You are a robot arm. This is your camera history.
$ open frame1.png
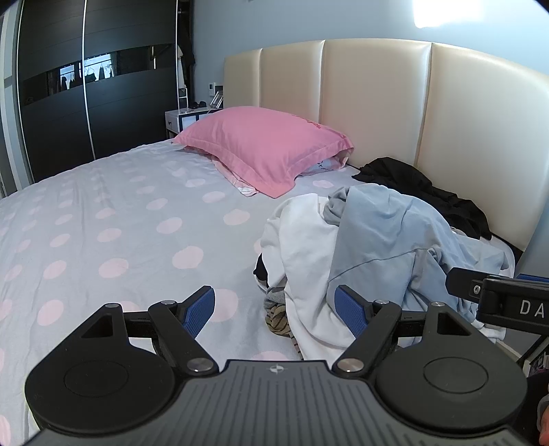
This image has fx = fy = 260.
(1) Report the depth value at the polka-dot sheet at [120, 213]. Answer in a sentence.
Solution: The range from the camera to the polka-dot sheet at [120, 213] is 612 millimetres.
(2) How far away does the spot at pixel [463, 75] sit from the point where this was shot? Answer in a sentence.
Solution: The spot at pixel [463, 75] is at a depth of 480 millimetres.
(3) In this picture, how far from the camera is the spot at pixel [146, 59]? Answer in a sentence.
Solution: The spot at pixel [146, 59] is at a depth of 2208 millimetres.
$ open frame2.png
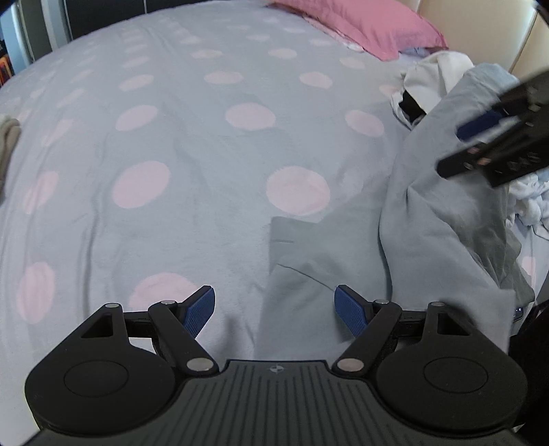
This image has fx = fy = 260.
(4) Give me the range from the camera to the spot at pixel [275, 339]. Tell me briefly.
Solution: The spot at pixel [275, 339] sits 201 millimetres from the camera.
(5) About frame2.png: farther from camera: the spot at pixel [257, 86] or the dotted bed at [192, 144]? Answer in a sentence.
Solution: Between the spot at pixel [257, 86] and the dotted bed at [192, 144], the more distant from the lens is the spot at pixel [257, 86].
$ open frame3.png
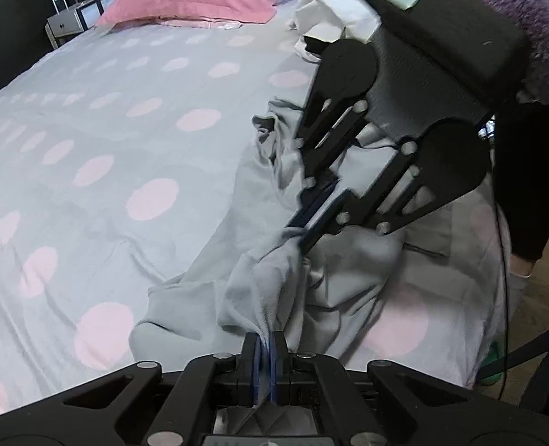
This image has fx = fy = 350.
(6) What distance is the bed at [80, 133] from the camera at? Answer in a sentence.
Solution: From the viewpoint of this photo, the bed at [80, 133] is 577 millimetres away.
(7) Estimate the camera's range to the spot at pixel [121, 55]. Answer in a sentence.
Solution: The spot at pixel [121, 55] lies at roughly 883 millimetres from the camera.
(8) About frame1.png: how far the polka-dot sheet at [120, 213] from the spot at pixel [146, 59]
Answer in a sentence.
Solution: The estimated distance from the spot at pixel [146, 59] to the polka-dot sheet at [120, 213] is 2670 millimetres.
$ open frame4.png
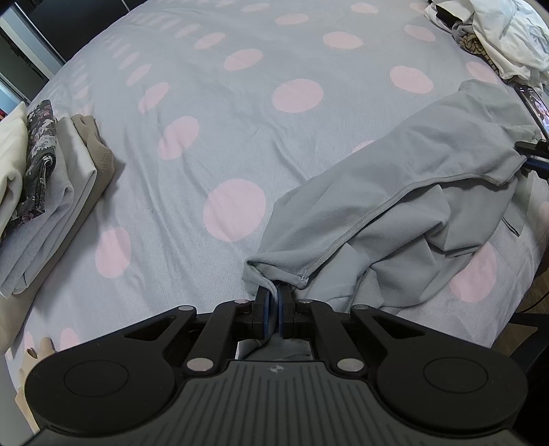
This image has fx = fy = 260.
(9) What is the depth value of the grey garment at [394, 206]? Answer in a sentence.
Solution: Looking through the camera, the grey garment at [394, 206] is about 176 millimetres away.
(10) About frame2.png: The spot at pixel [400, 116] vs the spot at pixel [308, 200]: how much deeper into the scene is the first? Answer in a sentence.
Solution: The camera's distance to the spot at pixel [400, 116] is greater than its distance to the spot at pixel [308, 200] by 100 millimetres.
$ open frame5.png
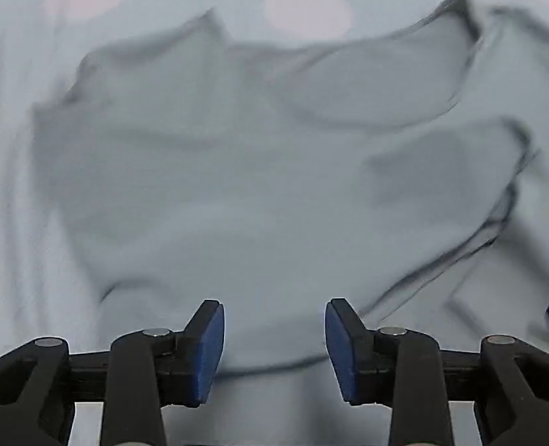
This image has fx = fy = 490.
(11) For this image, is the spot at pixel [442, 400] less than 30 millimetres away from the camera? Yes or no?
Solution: No
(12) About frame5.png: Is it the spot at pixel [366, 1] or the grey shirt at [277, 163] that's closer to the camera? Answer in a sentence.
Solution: Depth-wise, of the spot at pixel [366, 1] and the grey shirt at [277, 163], the nearer is the grey shirt at [277, 163].
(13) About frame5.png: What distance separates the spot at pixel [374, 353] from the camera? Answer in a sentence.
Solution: The distance from the camera to the spot at pixel [374, 353] is 101 millimetres.
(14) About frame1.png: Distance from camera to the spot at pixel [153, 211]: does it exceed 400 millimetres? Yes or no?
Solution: Yes
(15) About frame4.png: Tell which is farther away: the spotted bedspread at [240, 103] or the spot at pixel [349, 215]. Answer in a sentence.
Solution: In terms of distance to the camera, between the spotted bedspread at [240, 103] and the spot at pixel [349, 215] the larger belongs to the spotted bedspread at [240, 103].
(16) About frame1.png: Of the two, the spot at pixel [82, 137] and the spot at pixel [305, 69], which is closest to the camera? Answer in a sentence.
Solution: Of the two, the spot at pixel [82, 137] and the spot at pixel [305, 69], the one nearest the camera is the spot at pixel [305, 69].
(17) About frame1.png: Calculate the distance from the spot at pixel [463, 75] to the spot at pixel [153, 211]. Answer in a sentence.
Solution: The direct distance between the spot at pixel [463, 75] and the spot at pixel [153, 211] works out to 947 millimetres.
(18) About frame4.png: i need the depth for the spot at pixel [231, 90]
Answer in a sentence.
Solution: The spot at pixel [231, 90] is at a depth of 345 millimetres.
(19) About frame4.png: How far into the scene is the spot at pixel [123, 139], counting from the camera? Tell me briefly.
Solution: The depth of the spot at pixel [123, 139] is 357 millimetres.
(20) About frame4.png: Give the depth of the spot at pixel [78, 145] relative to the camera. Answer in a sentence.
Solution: The range from the camera to the spot at pixel [78, 145] is 288 millimetres.
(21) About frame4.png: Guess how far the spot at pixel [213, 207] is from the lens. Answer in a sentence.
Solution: Looking through the camera, the spot at pixel [213, 207] is about 277 millimetres away.
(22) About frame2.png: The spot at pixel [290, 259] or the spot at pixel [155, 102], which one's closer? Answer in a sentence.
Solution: Looking at the spot at pixel [155, 102] and the spot at pixel [290, 259], the camera sits closer to the spot at pixel [290, 259].
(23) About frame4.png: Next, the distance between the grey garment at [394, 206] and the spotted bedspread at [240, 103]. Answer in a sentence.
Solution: The vector from the grey garment at [394, 206] to the spotted bedspread at [240, 103] has a length of 260 millimetres.
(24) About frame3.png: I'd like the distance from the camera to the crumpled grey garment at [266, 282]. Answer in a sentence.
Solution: The crumpled grey garment at [266, 282] is at a depth of 173 millimetres.
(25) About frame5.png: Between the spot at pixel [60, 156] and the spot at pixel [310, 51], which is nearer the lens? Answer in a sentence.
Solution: Between the spot at pixel [60, 156] and the spot at pixel [310, 51], the nearer to the camera turns out to be the spot at pixel [60, 156].
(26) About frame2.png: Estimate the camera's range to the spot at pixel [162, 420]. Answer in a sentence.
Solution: The camera's distance to the spot at pixel [162, 420] comes out to 37 millimetres.
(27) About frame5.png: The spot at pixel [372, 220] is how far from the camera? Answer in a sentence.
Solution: The scene depth at the spot at pixel [372, 220] is 282 millimetres.
